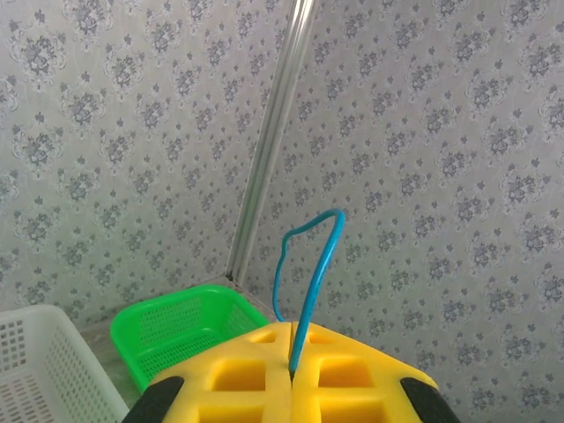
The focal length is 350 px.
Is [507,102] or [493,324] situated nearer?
[507,102]

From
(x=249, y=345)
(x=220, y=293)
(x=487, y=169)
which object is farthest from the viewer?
(x=220, y=293)

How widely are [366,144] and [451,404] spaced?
55.9 cm

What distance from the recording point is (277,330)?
85mm

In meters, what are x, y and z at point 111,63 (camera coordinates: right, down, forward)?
(-0.268, -0.228, 0.526)

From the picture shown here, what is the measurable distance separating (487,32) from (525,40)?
2.32 inches

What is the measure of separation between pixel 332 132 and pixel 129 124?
0.42m

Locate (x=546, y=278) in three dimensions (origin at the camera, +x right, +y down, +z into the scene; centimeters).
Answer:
(43.6, 11.2, 57.2)

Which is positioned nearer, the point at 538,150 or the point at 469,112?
the point at 538,150

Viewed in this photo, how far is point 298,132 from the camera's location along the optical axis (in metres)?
0.83

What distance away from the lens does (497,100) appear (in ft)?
1.90

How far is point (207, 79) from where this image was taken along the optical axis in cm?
67.1

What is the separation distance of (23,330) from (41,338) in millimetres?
30

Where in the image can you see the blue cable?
(313, 282)

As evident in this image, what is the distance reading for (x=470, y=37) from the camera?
590 mm

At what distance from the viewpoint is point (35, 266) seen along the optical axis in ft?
1.87

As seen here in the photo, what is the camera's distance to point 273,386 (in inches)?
2.42

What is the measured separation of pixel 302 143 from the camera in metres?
0.83
